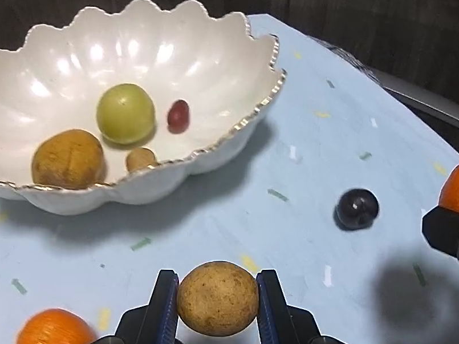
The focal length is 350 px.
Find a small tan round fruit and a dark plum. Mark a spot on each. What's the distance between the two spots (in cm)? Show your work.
Small tan round fruit: at (217, 298), depth ≈ 10.4 cm
Dark plum: at (357, 208), depth ≈ 21.6 cm
Difference across the image ≈ 9.5 cm
Depth difference = 21.6 − 10.4 = 11.2 cm
Distance = √(difference across the image² + depth difference²) = √(9.5² + 11.2²) = 14.7 cm
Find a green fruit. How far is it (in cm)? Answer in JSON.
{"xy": [125, 114], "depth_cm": 25.6}
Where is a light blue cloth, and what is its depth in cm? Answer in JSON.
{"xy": [277, 157], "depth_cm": 27.5}
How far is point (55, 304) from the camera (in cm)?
19.3
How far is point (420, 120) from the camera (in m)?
0.297
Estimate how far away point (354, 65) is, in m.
0.381
